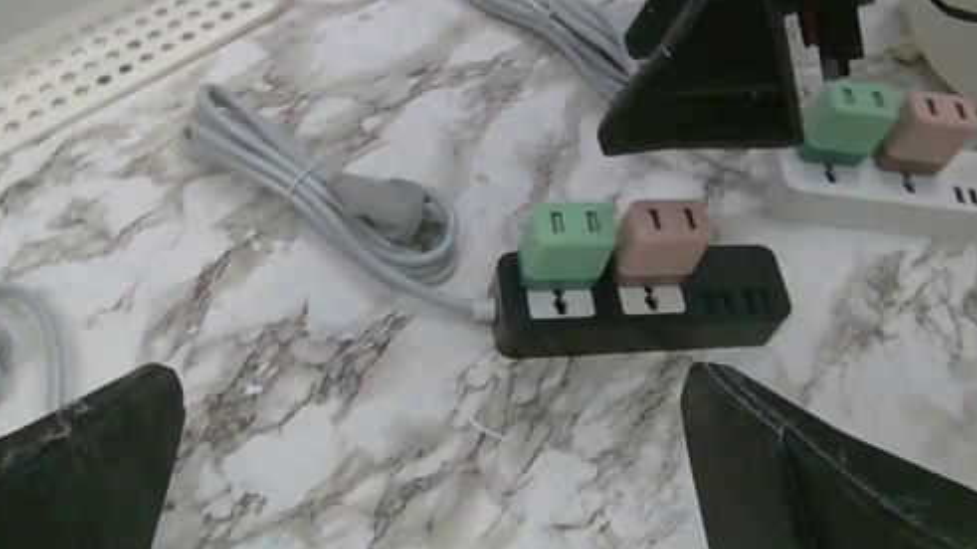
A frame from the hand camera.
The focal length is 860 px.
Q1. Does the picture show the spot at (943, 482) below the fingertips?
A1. Yes.

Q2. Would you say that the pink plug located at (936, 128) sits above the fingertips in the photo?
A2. Yes.

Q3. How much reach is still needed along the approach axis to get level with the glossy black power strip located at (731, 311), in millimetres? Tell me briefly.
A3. That'd be 198 millimeters.

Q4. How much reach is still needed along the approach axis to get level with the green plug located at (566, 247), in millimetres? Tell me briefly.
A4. That'd be 196 millimeters.

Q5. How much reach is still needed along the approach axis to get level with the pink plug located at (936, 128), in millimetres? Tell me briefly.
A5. That'd be 296 millimeters.

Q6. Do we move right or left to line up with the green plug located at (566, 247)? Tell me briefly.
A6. Right.

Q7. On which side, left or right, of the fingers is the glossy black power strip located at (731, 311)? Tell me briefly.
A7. Right, judging by the image.

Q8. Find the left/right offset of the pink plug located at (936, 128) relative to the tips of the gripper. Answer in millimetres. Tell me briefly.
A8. My estimate is 271 millimeters right.

